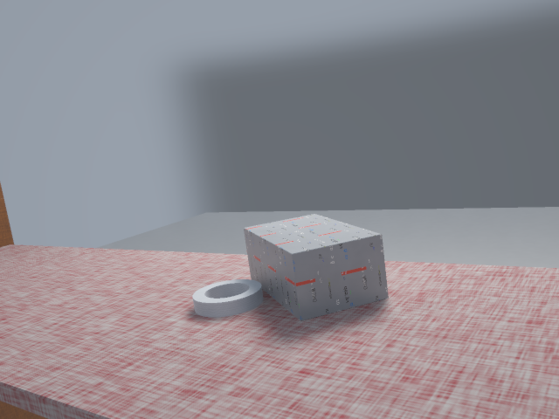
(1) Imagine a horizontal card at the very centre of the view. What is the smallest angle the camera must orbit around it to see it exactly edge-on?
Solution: 9 deg
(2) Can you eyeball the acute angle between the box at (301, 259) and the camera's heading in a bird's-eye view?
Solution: 18 deg
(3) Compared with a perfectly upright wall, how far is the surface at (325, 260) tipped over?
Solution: 0 deg
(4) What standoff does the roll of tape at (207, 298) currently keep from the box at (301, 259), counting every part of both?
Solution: 1.2 cm
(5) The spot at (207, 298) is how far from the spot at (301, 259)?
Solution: 19.0 cm
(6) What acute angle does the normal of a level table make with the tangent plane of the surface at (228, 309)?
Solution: 0 deg
